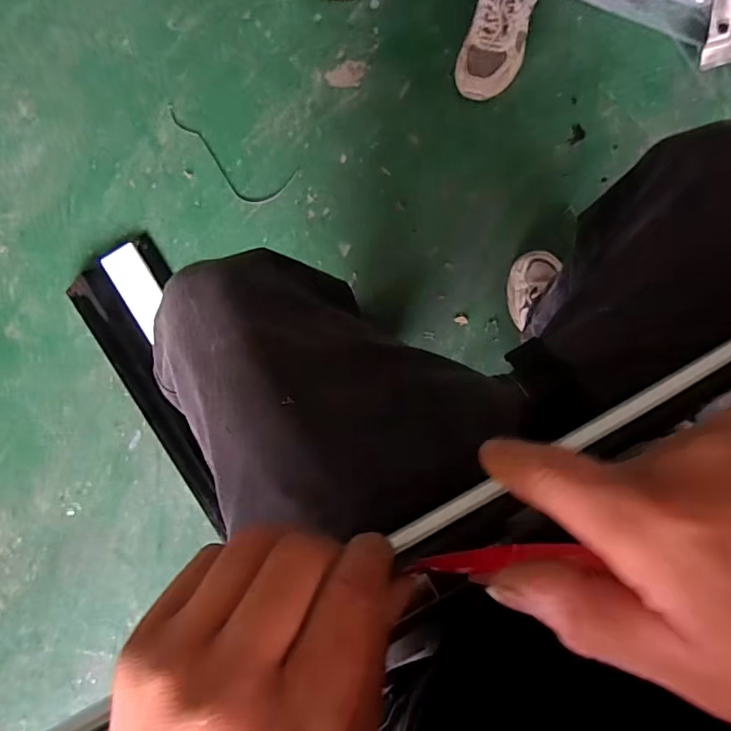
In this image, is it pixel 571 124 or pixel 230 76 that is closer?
pixel 571 124

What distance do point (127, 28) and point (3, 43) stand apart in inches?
10.96

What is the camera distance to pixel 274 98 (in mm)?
1013

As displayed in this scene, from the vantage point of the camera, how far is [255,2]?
1.013m

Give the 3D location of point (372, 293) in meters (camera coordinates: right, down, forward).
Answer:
(0.014, -0.137, 0.993)

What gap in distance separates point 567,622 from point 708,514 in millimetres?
60

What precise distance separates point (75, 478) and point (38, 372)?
0.805 ft

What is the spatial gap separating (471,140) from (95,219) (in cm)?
78.0

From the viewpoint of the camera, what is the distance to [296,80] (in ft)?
3.296

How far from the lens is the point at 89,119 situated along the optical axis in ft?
3.526

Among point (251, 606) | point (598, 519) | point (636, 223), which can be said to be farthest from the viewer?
point (636, 223)

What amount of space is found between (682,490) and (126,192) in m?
1.176

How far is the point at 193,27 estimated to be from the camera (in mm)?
1033

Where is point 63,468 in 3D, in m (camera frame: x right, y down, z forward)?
(-0.656, 0.224, 1.134)

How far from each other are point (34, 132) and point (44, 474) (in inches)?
28.62

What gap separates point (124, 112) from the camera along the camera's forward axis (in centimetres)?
106.5

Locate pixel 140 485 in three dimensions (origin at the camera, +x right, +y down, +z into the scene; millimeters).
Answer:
(-480, 255, 1112)

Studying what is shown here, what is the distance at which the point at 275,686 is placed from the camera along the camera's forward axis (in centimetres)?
16.2

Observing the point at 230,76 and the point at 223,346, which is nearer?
the point at 223,346

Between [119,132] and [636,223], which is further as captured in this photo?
[119,132]

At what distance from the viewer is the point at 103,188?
1089mm

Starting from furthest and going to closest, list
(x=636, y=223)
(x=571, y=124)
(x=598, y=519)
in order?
(x=571, y=124)
(x=636, y=223)
(x=598, y=519)

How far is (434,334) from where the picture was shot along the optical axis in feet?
3.215
